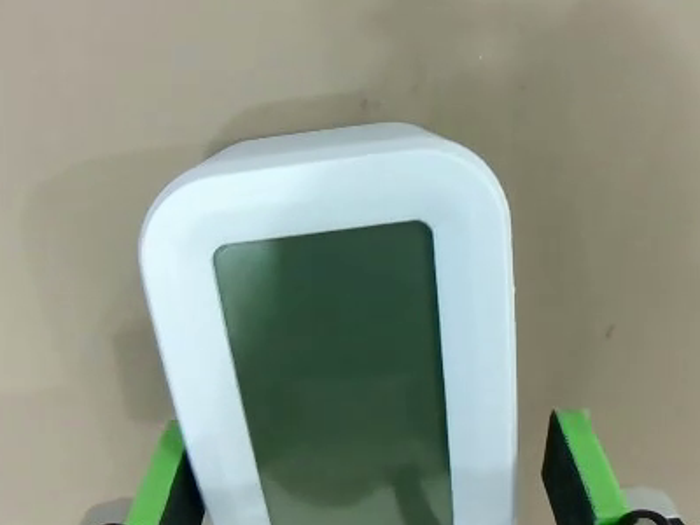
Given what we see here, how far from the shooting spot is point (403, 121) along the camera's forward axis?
0.15m

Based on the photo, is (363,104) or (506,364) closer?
(506,364)

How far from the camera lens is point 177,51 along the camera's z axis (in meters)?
0.14

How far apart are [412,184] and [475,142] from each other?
0.05m

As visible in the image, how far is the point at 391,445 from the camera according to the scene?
128 millimetres

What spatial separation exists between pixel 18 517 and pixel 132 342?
3.56 inches

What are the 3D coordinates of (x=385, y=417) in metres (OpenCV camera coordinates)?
(0.007, 0.031, 0.125)

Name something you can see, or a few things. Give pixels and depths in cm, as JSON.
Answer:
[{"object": "clock", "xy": [335, 363], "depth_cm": 12.1}]

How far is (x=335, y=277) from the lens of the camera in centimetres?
11.6

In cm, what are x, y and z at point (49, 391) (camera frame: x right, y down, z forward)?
(-9.0, 3.8, 17.4)

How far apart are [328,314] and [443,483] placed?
47 mm

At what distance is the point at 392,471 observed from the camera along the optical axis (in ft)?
0.43

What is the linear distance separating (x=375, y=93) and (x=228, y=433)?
8.4cm

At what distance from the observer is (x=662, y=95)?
149 millimetres

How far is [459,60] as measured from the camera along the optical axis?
0.482 ft

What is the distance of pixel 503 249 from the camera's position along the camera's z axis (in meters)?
0.12

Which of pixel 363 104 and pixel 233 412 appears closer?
pixel 233 412

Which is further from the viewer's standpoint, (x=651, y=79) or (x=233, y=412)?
(x=651, y=79)
